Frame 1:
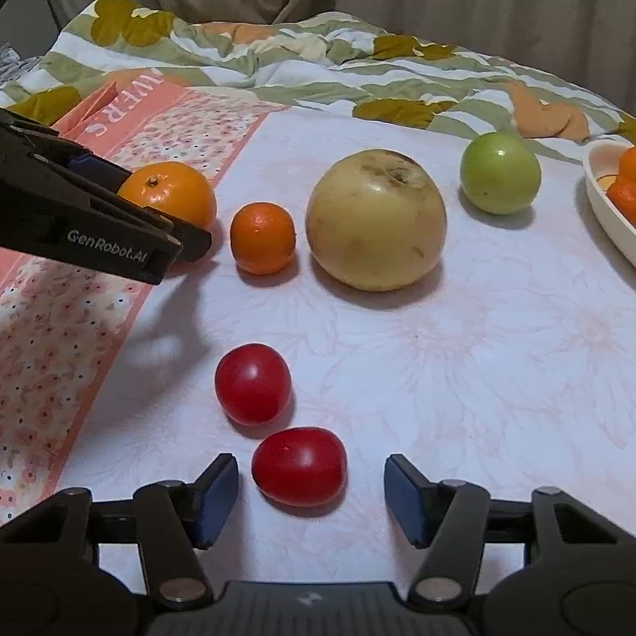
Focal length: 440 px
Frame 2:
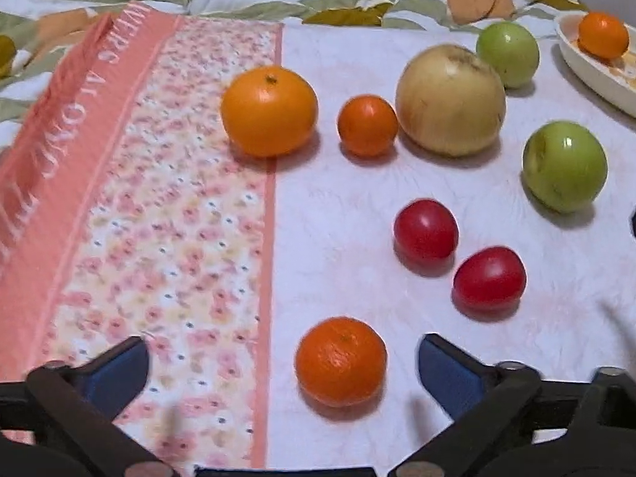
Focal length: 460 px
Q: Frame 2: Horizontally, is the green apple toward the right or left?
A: Right.
